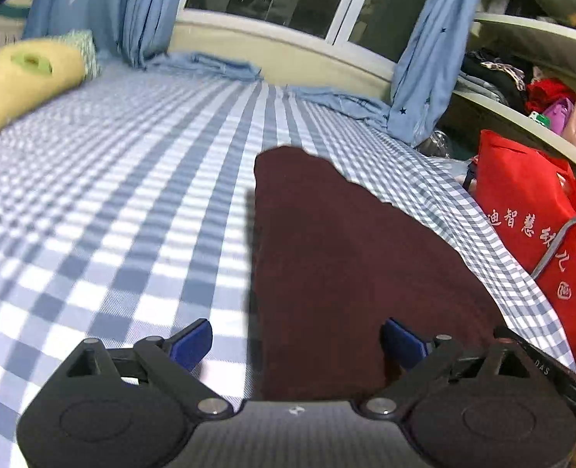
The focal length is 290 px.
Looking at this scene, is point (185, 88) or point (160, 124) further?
point (185, 88)

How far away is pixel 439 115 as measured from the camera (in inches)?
41.06

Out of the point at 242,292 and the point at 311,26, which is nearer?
the point at 242,292

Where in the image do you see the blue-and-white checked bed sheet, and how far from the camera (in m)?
[120, 186], 0.312 m

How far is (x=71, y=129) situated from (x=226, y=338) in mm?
498

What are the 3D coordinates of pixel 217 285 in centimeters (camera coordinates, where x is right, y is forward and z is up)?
(-6.2, 24.4, -4.4)

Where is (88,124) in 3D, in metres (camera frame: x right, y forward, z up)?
(-0.391, 0.430, 0.221)

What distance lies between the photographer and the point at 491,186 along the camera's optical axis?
24.10 inches

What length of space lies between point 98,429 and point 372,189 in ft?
1.83

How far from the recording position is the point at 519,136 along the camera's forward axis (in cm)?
80.9

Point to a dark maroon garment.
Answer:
(344, 264)

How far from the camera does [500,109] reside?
0.83 metres

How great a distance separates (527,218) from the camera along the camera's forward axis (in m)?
0.48

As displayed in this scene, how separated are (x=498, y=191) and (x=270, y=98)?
788mm

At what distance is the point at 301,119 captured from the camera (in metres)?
0.81

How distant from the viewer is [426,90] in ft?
3.45

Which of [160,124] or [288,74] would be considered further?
[288,74]

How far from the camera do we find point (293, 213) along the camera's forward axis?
0.23 meters

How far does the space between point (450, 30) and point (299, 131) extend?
101.2 centimetres
